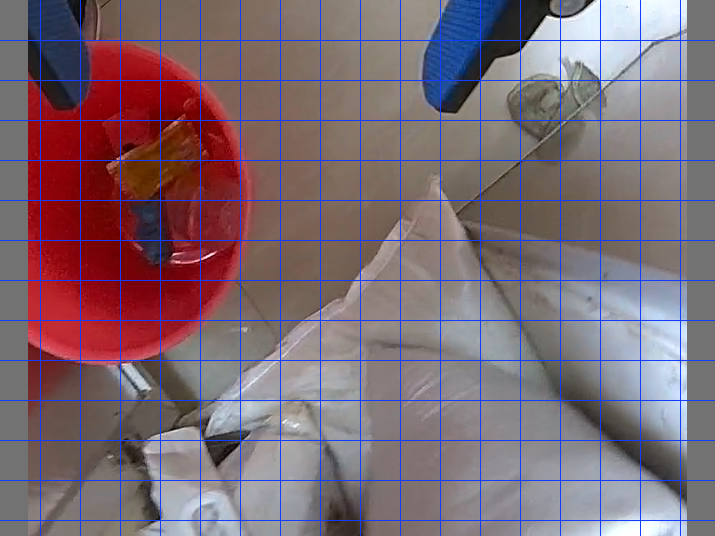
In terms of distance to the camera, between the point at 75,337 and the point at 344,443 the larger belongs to the point at 344,443.
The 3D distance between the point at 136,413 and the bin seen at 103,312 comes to 0.116 m.
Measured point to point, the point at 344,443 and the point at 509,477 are 0.205 m apart.
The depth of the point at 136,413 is 0.421 m.
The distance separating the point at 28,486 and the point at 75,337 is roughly 0.114 m.
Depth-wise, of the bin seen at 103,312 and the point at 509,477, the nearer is the point at 509,477.
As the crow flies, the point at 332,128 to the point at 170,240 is 0.210 m.
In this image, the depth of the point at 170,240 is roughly 0.486 m.
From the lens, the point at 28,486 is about 0.258 m away.
